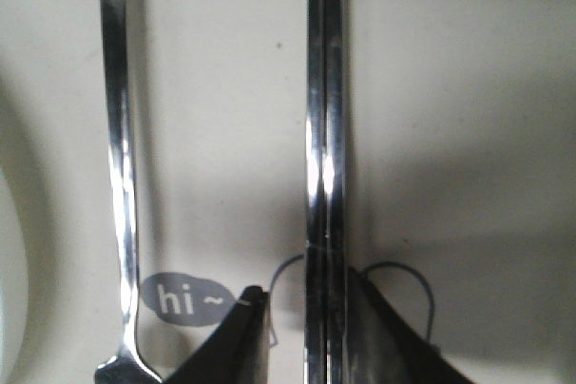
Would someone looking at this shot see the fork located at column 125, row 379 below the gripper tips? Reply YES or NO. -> YES.
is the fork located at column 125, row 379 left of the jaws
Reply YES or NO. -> YES.
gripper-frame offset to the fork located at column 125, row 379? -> Left 2.2 inches / down 1.2 inches / forward 0.6 inches.
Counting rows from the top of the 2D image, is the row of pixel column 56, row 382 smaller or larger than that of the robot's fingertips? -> Larger.
